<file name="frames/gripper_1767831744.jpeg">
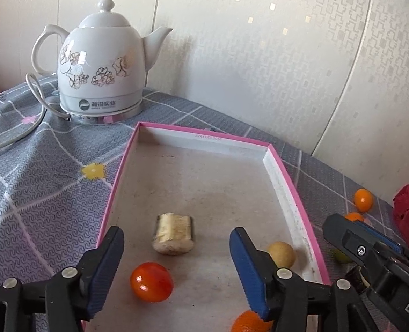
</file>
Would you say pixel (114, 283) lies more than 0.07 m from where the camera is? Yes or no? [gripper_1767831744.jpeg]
Yes
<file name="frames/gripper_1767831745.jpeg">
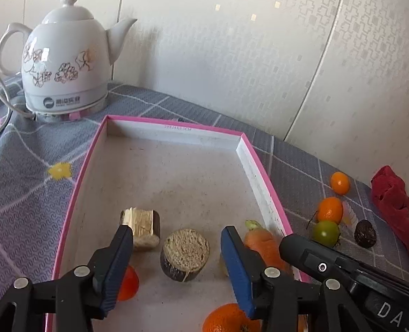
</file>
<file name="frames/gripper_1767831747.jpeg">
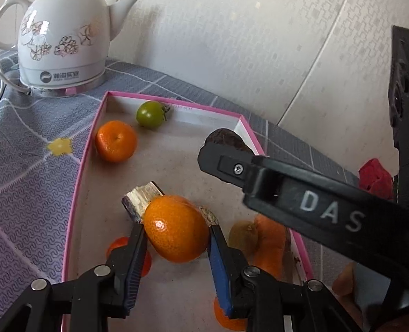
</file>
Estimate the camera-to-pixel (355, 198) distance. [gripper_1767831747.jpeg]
0.046 m
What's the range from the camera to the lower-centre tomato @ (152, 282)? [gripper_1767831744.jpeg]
0.124 m
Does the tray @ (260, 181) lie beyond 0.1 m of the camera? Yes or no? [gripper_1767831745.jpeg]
Yes
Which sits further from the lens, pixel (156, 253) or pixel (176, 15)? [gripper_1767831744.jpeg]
Pixel (176, 15)
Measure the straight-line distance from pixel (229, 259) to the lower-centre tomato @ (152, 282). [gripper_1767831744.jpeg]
0.079 m
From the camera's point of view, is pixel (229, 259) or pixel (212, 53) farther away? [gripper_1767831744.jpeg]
Pixel (212, 53)
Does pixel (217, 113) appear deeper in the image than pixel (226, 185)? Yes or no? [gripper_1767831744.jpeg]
Yes
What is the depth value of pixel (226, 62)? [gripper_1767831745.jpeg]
0.348 m
